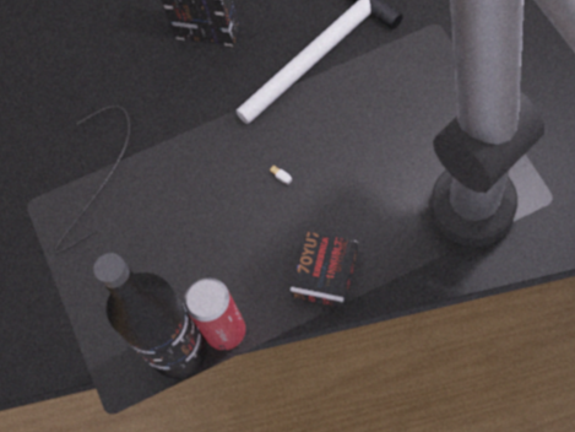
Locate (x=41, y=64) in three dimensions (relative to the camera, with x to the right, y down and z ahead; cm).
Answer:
(-37.0, -22.8, 132.8)

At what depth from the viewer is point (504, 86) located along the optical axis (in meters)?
0.85

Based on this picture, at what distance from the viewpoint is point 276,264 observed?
1153 millimetres

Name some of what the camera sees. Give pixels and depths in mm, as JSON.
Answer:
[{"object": "bottle", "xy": [151, 318], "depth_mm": 921}, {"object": "can", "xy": [215, 313], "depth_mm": 992}]

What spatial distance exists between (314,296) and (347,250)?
0.247ft

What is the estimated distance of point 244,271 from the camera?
115.4 centimetres

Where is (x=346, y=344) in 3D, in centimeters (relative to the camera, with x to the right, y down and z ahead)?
(14.3, 31.3, 206.3)

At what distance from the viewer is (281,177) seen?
3.921 ft

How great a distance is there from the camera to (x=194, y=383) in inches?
81.27

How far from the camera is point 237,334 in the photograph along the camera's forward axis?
108.0cm

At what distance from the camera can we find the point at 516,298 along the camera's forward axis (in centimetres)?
206.2

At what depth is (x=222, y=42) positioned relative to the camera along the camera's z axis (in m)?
1.30
